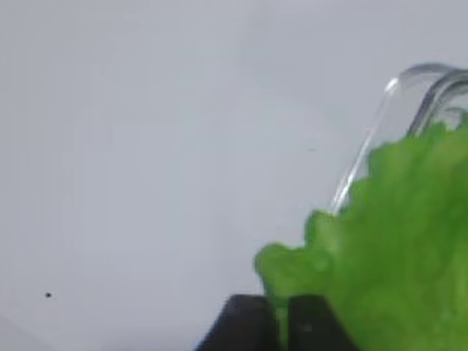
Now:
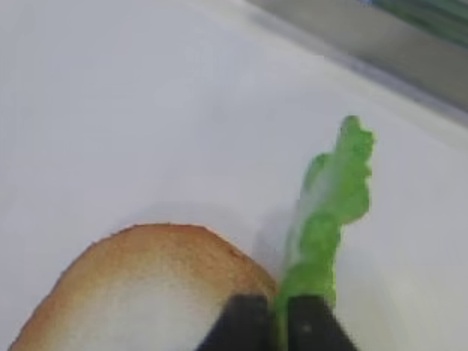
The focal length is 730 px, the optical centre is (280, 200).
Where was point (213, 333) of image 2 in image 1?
on the gripper
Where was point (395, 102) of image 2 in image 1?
out of view
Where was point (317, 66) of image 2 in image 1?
out of view
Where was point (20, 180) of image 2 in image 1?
out of view
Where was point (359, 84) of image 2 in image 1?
out of view
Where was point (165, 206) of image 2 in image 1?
out of view
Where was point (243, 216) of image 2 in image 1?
out of view
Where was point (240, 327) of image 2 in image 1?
on the gripper
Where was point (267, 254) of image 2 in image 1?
out of view
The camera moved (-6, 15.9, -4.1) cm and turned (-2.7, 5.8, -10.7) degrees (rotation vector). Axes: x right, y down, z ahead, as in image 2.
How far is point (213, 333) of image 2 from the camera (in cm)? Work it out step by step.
Same point in image 1: it moves with the camera, so can't triangulate
Estimated depth ≈ 10.2 cm
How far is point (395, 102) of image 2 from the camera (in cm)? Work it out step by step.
Same point in image 1: out of view, so can't triangulate
Estimated depth ≈ 23.9 cm
